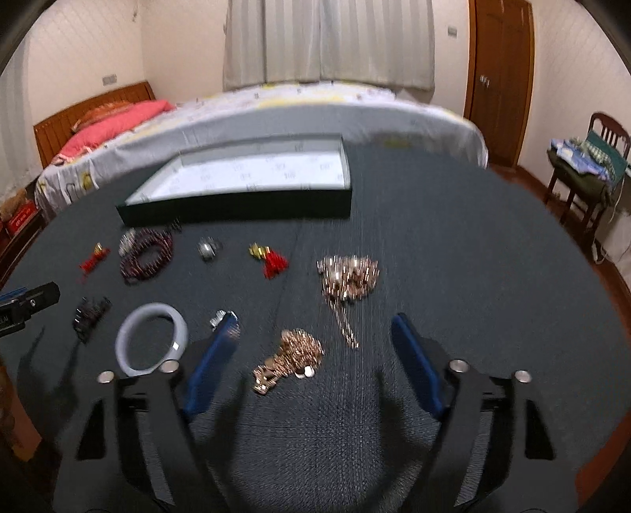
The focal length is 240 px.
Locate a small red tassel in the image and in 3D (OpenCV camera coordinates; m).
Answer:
(270,258), at (-0.038, 0.004, 0.208)

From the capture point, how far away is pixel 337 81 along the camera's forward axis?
1.53 metres

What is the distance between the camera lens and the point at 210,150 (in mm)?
415

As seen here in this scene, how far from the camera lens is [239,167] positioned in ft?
1.28

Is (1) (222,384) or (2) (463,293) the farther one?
(2) (463,293)

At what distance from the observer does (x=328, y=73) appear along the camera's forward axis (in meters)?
1.49

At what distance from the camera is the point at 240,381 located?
13.5cm

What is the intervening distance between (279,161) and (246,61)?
178.2cm

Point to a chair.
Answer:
[579, 180]

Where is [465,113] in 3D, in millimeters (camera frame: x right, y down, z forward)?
(1328, -1243, 1577)

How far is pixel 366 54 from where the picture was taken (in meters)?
1.33

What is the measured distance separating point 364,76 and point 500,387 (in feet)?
6.55

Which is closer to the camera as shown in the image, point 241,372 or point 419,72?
point 241,372

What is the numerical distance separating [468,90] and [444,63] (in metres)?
0.32

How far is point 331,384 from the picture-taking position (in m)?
0.13

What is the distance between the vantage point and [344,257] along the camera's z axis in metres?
0.22

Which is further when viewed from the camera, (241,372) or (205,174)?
(205,174)

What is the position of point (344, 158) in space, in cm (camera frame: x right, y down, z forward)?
(4.3, -13.8, 33.0)

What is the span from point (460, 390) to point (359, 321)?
0.11 m
